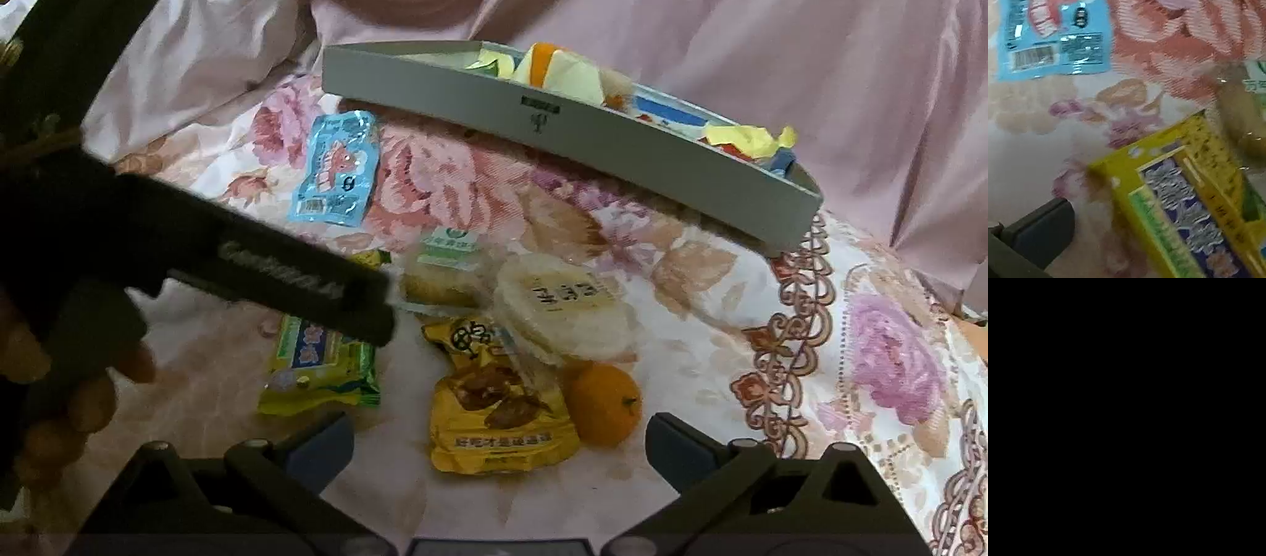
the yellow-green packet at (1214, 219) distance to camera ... 15.4 cm
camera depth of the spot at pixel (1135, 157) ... 17.3 cm
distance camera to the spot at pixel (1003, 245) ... 9.0 cm
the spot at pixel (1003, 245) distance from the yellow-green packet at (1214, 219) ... 9.1 cm
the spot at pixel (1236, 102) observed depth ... 18.1 cm
